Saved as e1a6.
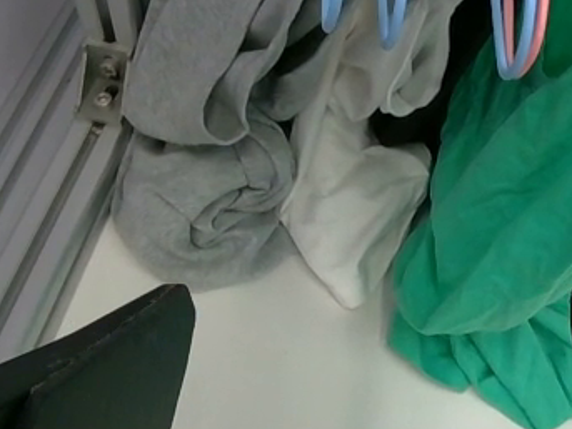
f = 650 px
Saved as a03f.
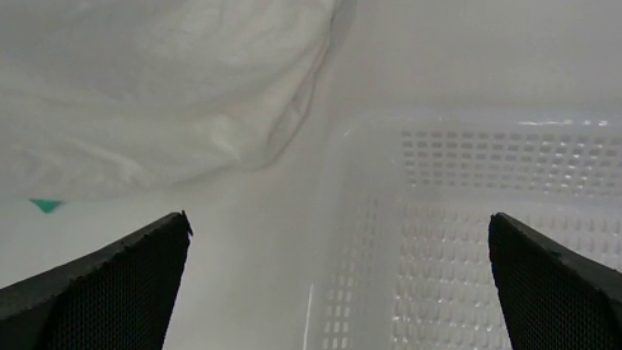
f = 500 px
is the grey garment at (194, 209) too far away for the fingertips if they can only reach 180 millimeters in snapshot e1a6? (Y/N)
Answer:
Y
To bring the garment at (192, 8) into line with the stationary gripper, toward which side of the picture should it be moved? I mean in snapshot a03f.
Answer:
right
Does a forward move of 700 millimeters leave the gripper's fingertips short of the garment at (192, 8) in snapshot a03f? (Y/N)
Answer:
N
